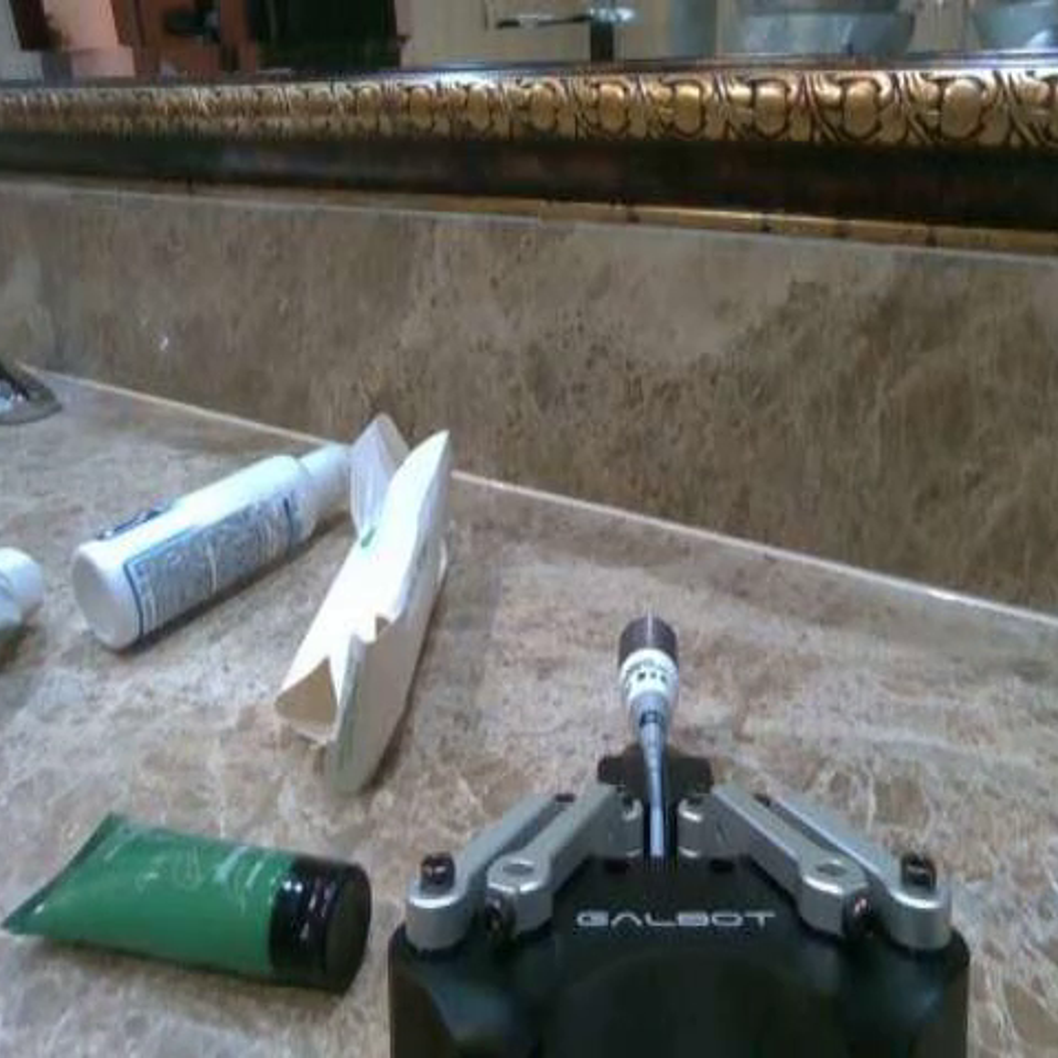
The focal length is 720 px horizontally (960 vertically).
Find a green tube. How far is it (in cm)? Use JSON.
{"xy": [278, 915], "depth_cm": 19.2}
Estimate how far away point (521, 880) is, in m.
0.128
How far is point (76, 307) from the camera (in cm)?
60.2
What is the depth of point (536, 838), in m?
0.146
